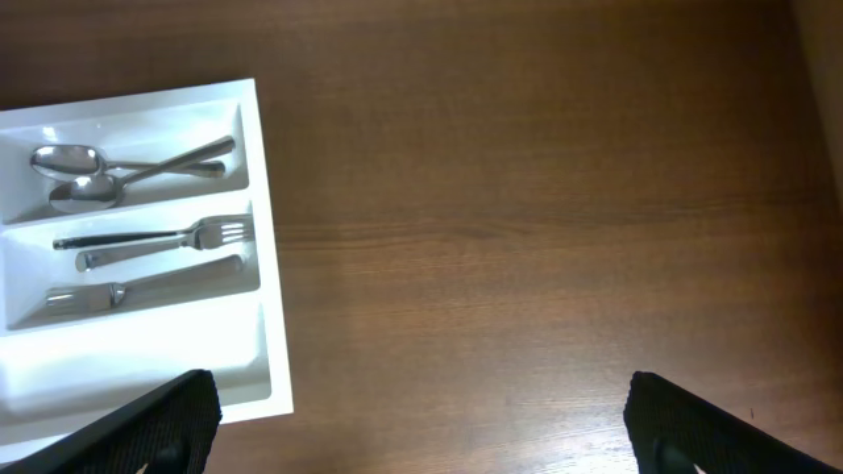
Question: Figure out the distance from the fingertips to the fork at pixel column 232, row 231.
A) 41.7 cm
B) 25.8 cm
Answer: A) 41.7 cm

